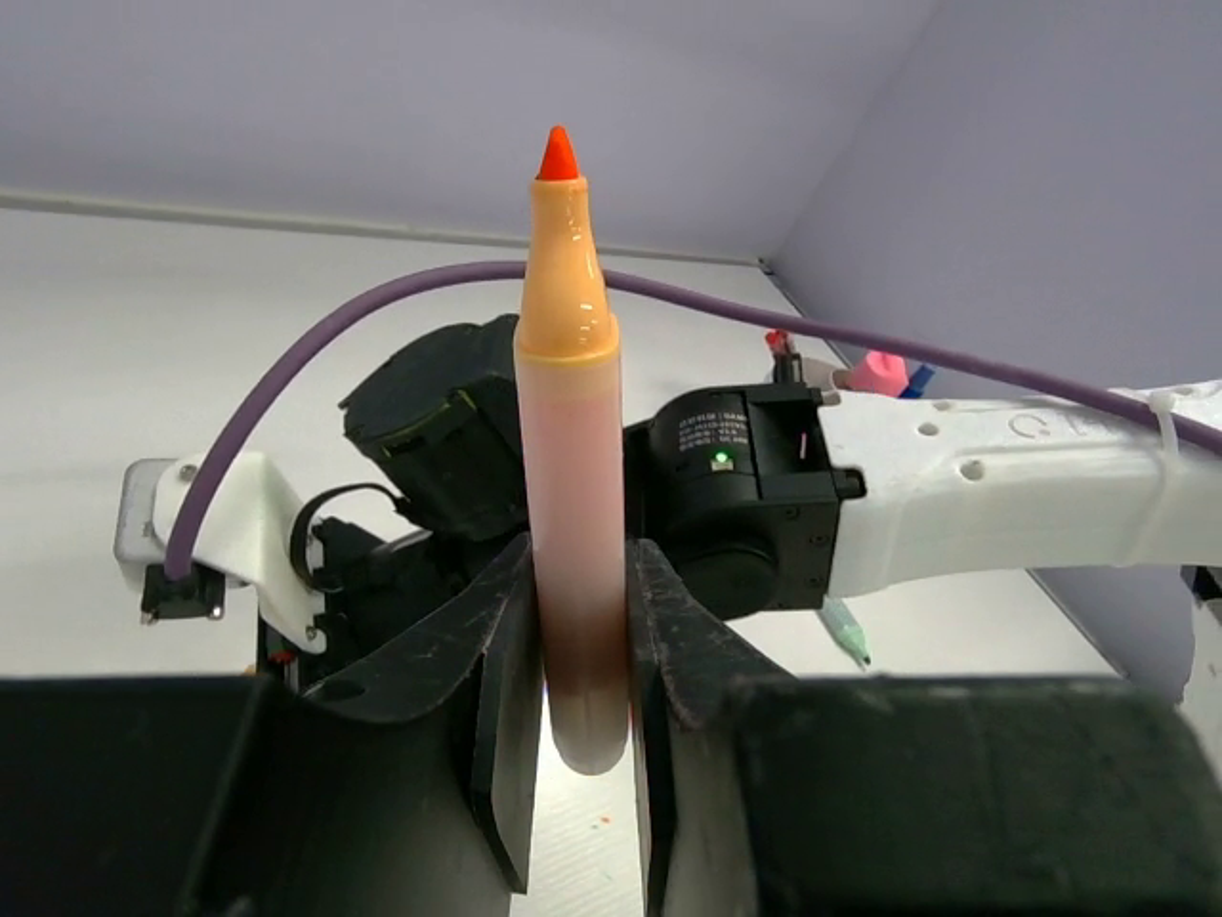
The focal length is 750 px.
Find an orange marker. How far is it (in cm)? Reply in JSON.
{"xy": [566, 344], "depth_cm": 10.0}
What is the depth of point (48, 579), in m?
0.380
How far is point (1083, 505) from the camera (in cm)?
25.4
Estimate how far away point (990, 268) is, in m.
0.852
